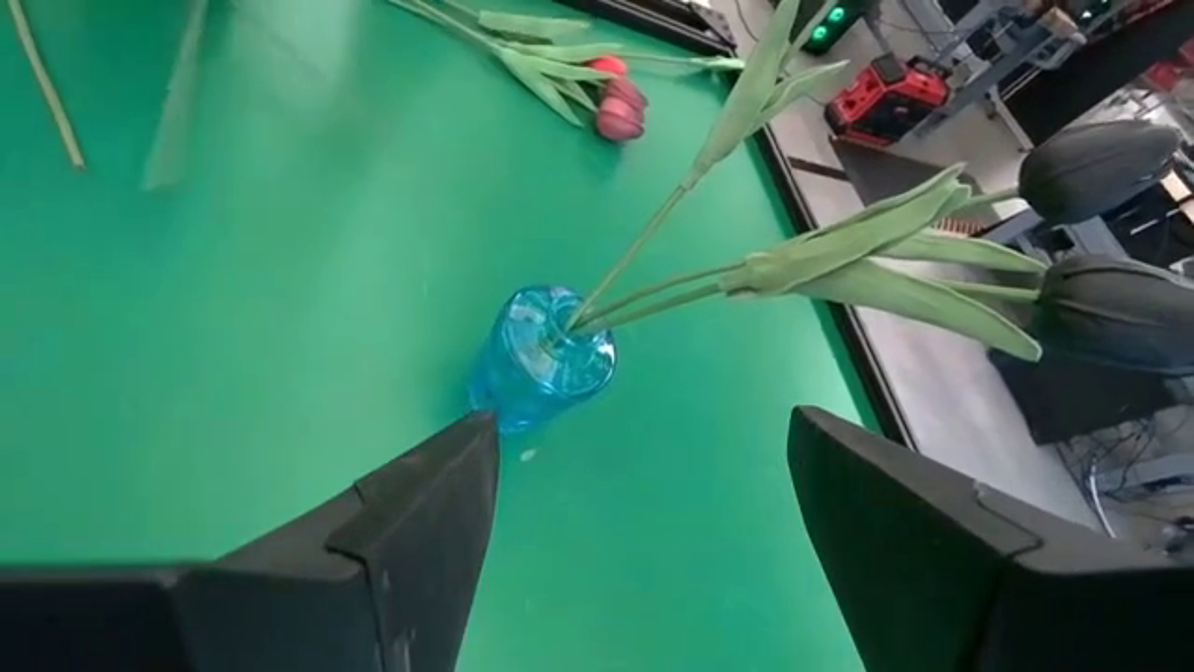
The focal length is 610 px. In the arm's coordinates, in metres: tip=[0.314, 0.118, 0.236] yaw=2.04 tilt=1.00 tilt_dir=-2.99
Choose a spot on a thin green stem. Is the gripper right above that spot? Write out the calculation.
Thin green stem: pixel (661, 307)
Going straight down, the gripper lands at: (399, 610)
Error right in the picture ~ 0.069 m
Error up in the picture ~ 0.113 m
Picture right, in the arm's axes = (cos(yaw), sin(yaw)) = (cos(2.04), sin(2.04)) = (-0.452, 0.892)
Picture up, in the arm's axes = (-sin(yaw), cos(yaw)) = (-0.892, -0.452)
Move = error right * picture right + error up * picture up = 0.069 * (-0.452, 0.892) + 0.113 * (-0.892, -0.452) = (-0.132, 0.010) m
Goal = tip + move = (0.314, 0.118) + (-0.132, 0.010) = (0.182, 0.128) m
Length of the move = sqrt((-0.132)**2 + 0.010**2) = 0.132 m
Lined up (within 0.02 m)? 0.132 >= 0.02, so no
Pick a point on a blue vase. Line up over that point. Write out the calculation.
Blue vase: pixel (545, 366)
Going straight down, the gripper lands at: (399, 610)
Error right in the picture ~ 0.040 m
Error up in the picture ~ 0.108 m
Picture right, in the arm's axes = (cos(yaw), sin(yaw)) = (cos(2.04), sin(2.04)) = (-0.452, 0.892)
Picture up, in the arm's axes = (-sin(yaw), cos(yaw)) = (-0.892, -0.452)
Move = error right * picture right + error up * picture up = 0.040 * (-0.452, 0.892) + 0.108 * (-0.892, -0.452) = (-0.114, -0.013) m
Goal = tip + move = (0.314, 0.118) + (-0.114, -0.013) = (0.200, 0.105) m
Length of the move = sqrt((-0.114)**2 + (-0.013)**2) = 0.115 m
Already lined up (within 0.02 m)? 0.115 >= 0.02, so no
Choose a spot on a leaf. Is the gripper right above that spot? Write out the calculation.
Leaf: pixel (868, 286)
Going straight down, the gripper lands at: (399, 610)
Error right in the picture ~ 0.114 m
Error up in the picture ~ 0.089 m
Picture right, in the arm's axes = (cos(yaw), sin(yaw)) = (cos(2.04), sin(2.04)) = (-0.452, 0.892)
Picture up, in the arm's axes = (-sin(yaw), cos(yaw)) = (-0.892, -0.452)
Move = error right * picture right + error up * picture up = 0.114 * (-0.452, 0.892) + 0.089 * (-0.892, -0.452) = (-0.131, 0.061) m
Goal = tip + move = (0.314, 0.118) + (-0.131, 0.061) = (0.183, 0.179) m
Length of the move = sqrt((-0.131)**2 + 0.061**2) = 0.145 m
Lined up (within 0.02 m)? 0.145 >= 0.02, so no
